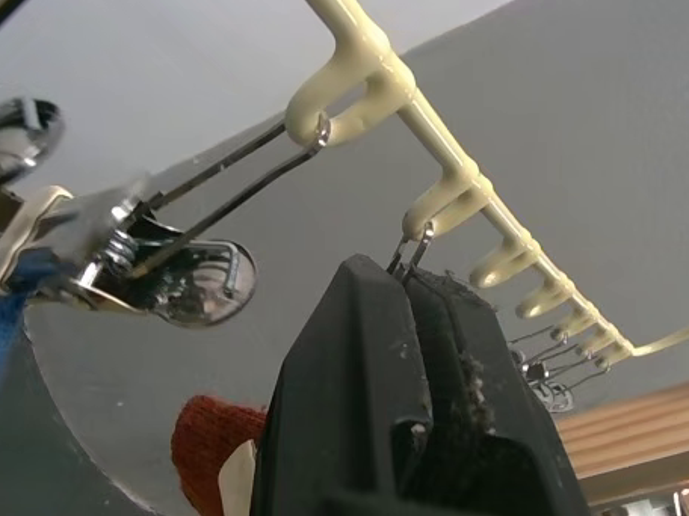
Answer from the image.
Would you say the point at x=387, y=80 sits under 8 cm away from the camera? Yes or no?
No

which is nearer, the point at x=319, y=80 or the point at x=351, y=379
Tell me briefly.
The point at x=351, y=379, by the look of it.

depth from camera for the point at x=411, y=380
Tell me briefly.
Estimated at 6.7 cm.

How far would I have to move to get from the point at x=301, y=509 to the point at x=387, y=80 in a straight line? Tell me briefly.
They're about 9.6 cm apart.

